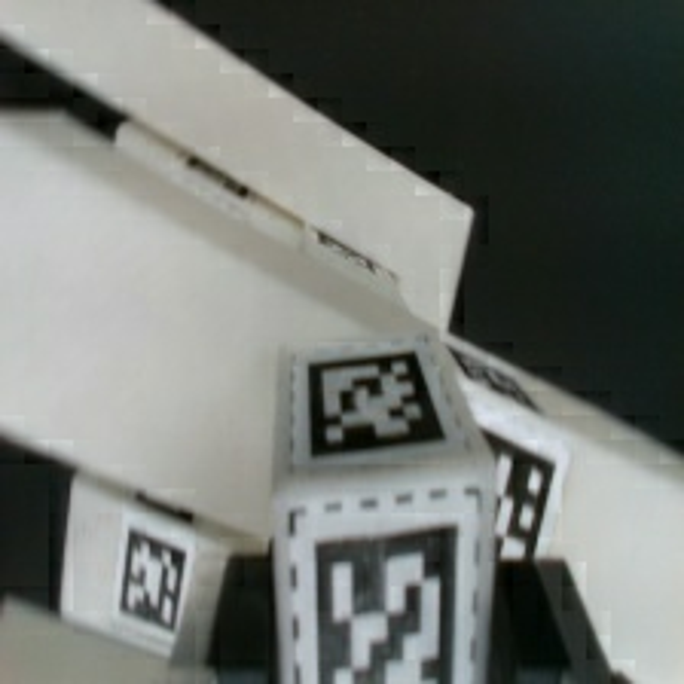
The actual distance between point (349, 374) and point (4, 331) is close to 6.7 centimetres.
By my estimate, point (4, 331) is 9.2 centimetres from the camera.
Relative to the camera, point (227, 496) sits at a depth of 10.1 centimetres.
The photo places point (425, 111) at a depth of 18.6 centimetres.
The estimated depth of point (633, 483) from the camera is 10.8 centimetres.
